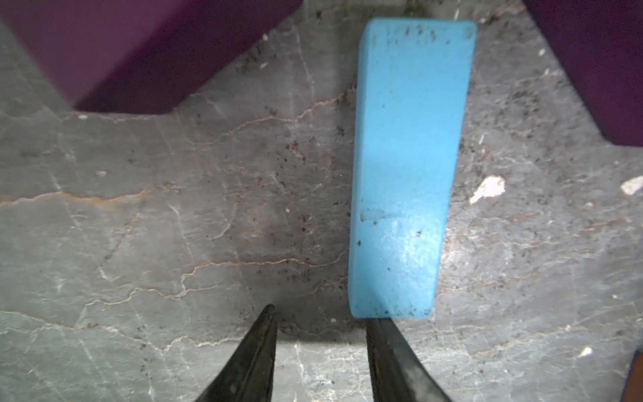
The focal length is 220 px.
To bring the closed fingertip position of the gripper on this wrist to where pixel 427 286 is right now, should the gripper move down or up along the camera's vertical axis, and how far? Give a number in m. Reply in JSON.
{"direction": "up", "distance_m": 0.022}

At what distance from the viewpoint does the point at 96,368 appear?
105 mm

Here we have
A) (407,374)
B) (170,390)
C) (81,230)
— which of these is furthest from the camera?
(170,390)

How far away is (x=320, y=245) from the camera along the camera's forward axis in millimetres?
87

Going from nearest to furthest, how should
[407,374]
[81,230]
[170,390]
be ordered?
[407,374], [81,230], [170,390]

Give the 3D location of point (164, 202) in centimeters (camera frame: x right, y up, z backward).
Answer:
(-5.8, -0.4, -8.4)

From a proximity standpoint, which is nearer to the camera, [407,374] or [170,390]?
[407,374]

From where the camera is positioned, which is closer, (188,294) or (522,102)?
(522,102)

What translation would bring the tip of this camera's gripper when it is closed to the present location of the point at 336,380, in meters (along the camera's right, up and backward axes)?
(0.007, -0.031, -0.009)

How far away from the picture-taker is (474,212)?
0.083m

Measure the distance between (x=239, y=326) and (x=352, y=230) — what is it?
0.223 feet

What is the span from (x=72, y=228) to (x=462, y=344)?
6.57 inches

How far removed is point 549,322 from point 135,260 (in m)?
0.174

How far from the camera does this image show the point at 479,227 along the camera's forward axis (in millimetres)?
85

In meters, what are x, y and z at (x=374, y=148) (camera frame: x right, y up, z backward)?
(0.015, 0.012, -0.062)

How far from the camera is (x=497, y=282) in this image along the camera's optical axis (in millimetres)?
91

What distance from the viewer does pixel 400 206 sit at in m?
0.066

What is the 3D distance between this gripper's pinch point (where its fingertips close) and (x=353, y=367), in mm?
29

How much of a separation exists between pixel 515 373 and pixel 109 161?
0.188 meters

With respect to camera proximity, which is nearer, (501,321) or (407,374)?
(407,374)

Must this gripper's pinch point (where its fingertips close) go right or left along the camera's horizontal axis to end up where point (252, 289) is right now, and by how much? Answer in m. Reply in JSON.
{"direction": "left", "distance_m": 0.028}

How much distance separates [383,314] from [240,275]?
5.6cm

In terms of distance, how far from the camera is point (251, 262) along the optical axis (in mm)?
90

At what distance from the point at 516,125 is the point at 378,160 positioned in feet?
0.173

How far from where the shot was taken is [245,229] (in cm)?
8.6

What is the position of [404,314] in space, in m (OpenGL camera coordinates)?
(0.029, -0.039, -0.076)

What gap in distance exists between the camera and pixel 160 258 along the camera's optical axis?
9.0 cm
